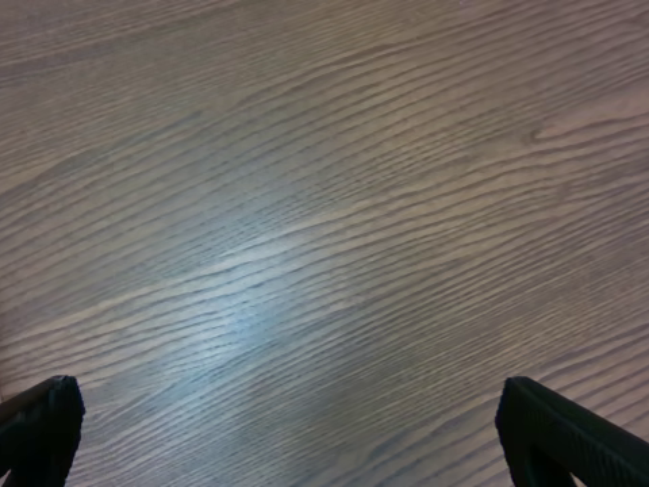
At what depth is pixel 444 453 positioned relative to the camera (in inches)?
12.17

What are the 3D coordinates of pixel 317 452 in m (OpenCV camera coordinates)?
(-0.006, 0.143, 0.301)

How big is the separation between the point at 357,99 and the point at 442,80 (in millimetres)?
75

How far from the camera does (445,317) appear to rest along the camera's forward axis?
1.088 ft

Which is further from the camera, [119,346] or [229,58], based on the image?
[229,58]

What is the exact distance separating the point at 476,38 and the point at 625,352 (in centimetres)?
27.7

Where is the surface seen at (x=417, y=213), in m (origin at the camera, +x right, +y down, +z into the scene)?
(0.071, -0.024, 0.349)

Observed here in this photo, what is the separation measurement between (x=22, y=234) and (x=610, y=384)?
448 millimetres

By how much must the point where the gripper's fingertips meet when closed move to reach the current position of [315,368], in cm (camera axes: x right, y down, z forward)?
(0.3, 5.5, 21.9)

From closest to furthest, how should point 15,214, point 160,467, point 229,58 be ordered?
point 160,467, point 15,214, point 229,58

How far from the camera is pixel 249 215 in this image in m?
0.334

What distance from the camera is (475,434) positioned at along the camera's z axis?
12.39 inches

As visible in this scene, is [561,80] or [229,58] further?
[561,80]

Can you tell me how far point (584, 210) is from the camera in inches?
14.31

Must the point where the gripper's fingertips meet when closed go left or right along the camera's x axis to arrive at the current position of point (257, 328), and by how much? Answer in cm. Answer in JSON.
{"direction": "left", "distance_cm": 4.0}

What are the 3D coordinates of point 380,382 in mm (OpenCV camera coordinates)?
(39, 98, 316)

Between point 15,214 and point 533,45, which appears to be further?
point 533,45

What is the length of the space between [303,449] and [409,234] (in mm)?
173

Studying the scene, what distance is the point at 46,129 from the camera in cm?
33.3

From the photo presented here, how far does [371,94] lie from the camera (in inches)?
14.53

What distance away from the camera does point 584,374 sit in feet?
1.091

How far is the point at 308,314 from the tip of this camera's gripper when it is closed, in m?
0.228

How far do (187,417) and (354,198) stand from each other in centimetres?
20.2

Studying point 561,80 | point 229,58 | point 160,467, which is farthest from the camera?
point 561,80

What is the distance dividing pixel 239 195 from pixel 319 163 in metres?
0.068

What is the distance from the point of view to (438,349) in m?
0.326

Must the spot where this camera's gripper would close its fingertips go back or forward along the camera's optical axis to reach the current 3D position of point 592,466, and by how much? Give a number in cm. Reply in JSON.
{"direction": "back", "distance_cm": 2.4}
